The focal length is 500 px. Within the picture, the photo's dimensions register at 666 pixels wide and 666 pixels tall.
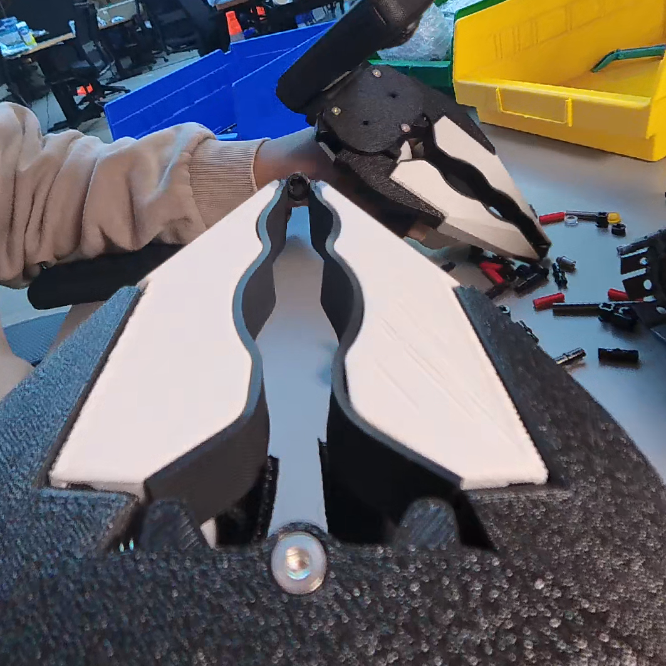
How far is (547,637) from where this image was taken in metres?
0.054

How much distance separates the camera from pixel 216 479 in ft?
0.241

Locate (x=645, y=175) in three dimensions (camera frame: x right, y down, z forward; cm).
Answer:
(21.7, -11.6, 35.2)

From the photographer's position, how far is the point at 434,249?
1.085 ft

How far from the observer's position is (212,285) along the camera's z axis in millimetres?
94

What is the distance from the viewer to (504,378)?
8.1 centimetres

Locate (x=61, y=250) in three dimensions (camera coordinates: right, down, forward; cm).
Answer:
(-22.9, -7.3, 40.2)

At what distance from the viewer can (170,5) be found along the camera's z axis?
3407 mm

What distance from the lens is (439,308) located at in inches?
3.63

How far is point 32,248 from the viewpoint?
39.2cm
